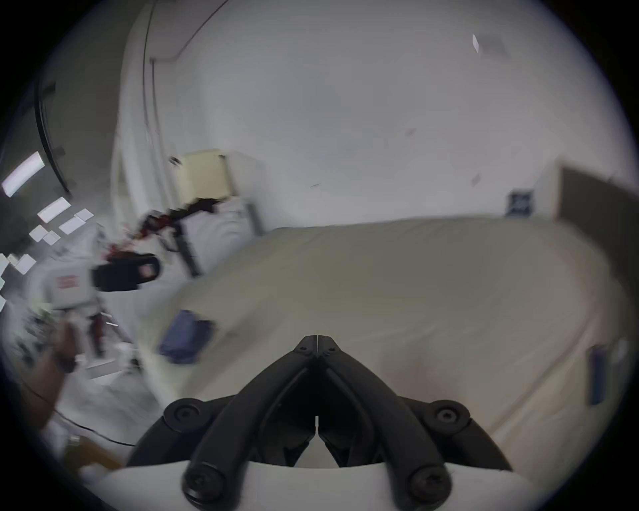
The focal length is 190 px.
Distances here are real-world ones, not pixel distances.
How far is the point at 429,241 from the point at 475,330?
1.518 feet

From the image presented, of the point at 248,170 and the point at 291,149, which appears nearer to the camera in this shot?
the point at 291,149

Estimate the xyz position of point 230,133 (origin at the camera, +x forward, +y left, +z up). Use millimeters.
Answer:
(1273, 755, 1042)

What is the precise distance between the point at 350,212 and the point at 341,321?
86.4 cm

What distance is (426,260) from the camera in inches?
22.26

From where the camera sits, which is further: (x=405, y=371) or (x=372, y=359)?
(x=372, y=359)

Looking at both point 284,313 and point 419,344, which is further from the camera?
point 284,313

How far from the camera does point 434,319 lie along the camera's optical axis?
36.0cm

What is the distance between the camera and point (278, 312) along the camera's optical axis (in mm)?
524

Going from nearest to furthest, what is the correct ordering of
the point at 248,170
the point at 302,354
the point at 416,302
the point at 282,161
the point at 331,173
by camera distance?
the point at 302,354 → the point at 416,302 → the point at 331,173 → the point at 282,161 → the point at 248,170

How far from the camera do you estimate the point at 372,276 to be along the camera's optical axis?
1.881 ft

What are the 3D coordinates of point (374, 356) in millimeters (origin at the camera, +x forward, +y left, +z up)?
(330, -108, -200)

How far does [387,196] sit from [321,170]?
44.3cm

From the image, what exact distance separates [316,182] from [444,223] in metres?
0.809

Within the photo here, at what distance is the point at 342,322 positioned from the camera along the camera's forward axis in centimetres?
43.3

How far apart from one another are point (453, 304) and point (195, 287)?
3.453ft

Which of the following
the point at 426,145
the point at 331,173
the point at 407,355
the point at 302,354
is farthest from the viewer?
the point at 331,173

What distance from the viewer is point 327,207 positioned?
4.023 feet

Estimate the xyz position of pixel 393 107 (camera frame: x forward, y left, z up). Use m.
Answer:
(0.759, -0.394, 0.795)

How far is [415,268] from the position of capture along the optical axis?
55.0 cm

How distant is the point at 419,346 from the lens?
0.318m

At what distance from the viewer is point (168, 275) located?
86.9 centimetres

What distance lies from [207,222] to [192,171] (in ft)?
1.561
